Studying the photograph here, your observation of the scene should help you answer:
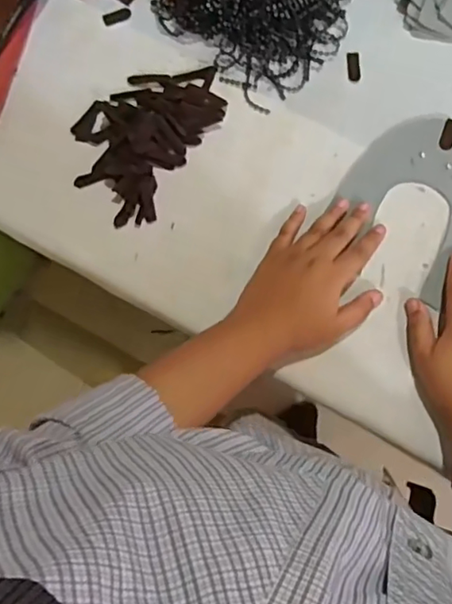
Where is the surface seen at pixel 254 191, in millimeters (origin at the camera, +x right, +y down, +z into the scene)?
(26, -99, 512)

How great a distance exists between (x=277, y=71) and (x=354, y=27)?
88 mm

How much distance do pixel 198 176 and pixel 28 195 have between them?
0.512 feet

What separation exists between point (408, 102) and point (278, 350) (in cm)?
26.4

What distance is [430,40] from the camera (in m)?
0.523

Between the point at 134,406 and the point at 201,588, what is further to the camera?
the point at 134,406

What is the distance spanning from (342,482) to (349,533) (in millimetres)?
34

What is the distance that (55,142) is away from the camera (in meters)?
0.545

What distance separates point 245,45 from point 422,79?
170 millimetres

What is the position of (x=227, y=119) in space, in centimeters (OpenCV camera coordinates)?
(0.2, -16.9, 52.6)

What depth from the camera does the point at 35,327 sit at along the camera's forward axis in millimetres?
1378

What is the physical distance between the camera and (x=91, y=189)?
0.528 m

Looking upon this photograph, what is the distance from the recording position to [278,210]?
1.658 feet

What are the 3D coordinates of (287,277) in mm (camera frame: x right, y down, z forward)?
(50, -20, 465)

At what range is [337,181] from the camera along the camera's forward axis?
0.507 m

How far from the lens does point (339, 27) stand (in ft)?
1.742

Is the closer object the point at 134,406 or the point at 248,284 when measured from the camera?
the point at 134,406

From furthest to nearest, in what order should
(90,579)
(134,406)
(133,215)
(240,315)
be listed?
(133,215), (240,315), (134,406), (90,579)

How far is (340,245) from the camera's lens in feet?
1.554

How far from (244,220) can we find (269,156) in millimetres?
66

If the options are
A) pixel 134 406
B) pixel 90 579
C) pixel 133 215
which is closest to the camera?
pixel 90 579

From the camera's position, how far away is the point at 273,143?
1.708ft
